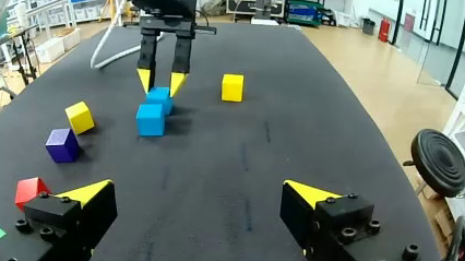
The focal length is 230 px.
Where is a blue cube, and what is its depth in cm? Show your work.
Position in the image: (150, 116)
Edge pixels: (150, 104), (150, 135)
Size in pixels = 135 − 104 = 31 px
Actual size ≈ 4.0 cm
Distance from the camera = focal length × actual size / size in pixels = 230 × 4.0 / 31 = 29.7 cm
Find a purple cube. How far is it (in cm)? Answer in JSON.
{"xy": [62, 144], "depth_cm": 22.4}
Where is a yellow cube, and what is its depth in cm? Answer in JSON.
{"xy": [80, 116], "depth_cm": 27.7}
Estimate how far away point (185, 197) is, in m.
0.209
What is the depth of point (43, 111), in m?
0.329
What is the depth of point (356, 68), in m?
2.236
